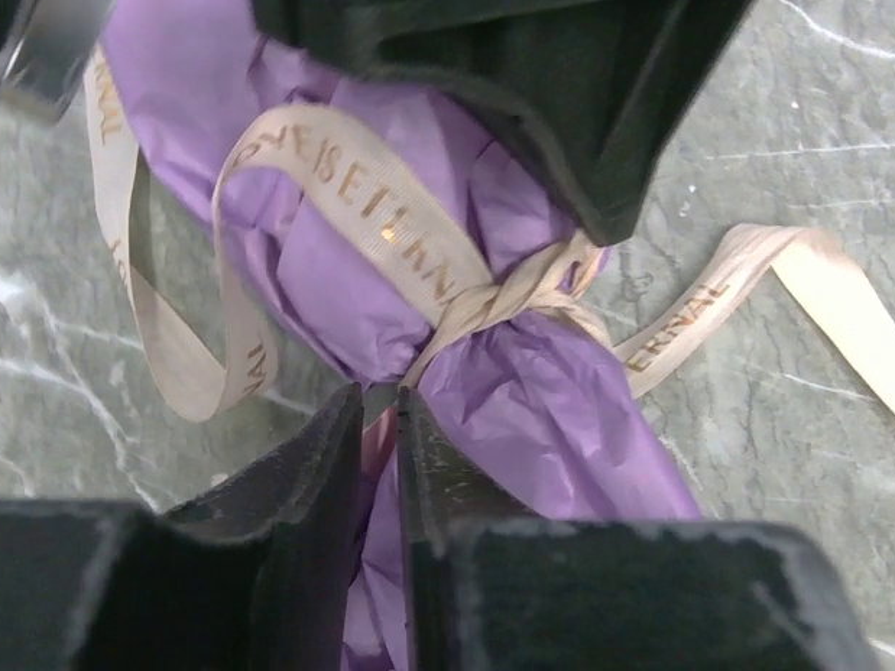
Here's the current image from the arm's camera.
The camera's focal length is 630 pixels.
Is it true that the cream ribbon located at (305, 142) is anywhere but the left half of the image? no
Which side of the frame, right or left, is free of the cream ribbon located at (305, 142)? right
